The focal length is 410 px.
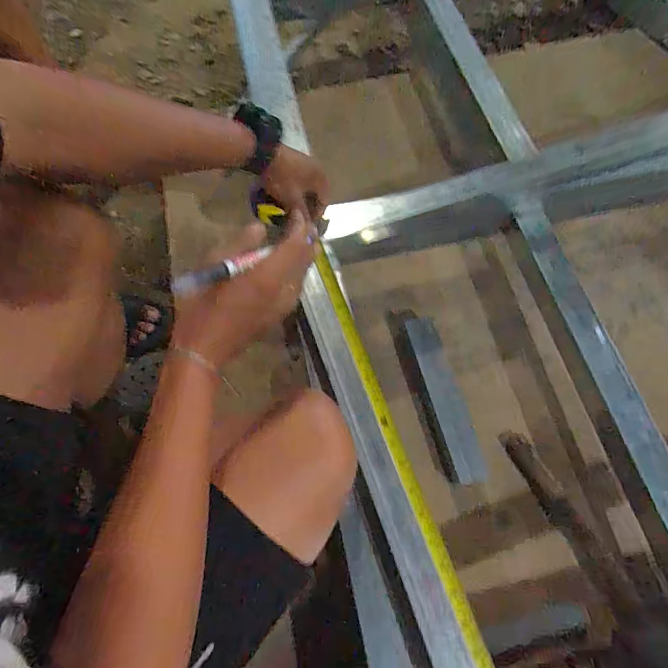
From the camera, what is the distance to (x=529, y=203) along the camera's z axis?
2.134 ft

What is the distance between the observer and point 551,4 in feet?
4.169

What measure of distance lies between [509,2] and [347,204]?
88.9 cm

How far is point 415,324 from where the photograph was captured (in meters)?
0.687

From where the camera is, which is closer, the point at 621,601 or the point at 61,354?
the point at 61,354

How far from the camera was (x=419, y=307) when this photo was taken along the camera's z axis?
782 millimetres

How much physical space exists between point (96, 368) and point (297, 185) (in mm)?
314

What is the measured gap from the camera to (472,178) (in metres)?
0.573

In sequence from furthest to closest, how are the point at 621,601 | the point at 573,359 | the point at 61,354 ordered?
the point at 573,359 > the point at 621,601 > the point at 61,354

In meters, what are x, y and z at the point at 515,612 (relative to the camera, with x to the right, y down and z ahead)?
(0.259, 0.396, 0.591)

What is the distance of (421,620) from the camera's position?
0.384 metres

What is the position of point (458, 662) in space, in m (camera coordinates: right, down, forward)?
(0.110, 0.291, 0.367)

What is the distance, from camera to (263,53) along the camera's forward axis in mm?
822

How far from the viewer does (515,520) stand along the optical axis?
0.635 m

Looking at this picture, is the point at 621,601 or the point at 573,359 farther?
the point at 573,359

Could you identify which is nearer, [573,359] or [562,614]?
[562,614]

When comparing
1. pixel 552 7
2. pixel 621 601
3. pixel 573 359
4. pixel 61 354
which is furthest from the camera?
pixel 552 7

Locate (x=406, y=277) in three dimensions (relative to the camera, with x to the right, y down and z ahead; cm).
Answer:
(13.5, -10.5, 77.1)

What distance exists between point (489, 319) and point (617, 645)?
485 millimetres

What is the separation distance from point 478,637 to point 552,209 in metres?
0.606

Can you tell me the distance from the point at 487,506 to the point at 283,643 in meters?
0.354

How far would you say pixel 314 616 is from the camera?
21.99 inches

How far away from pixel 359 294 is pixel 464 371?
24.1 cm
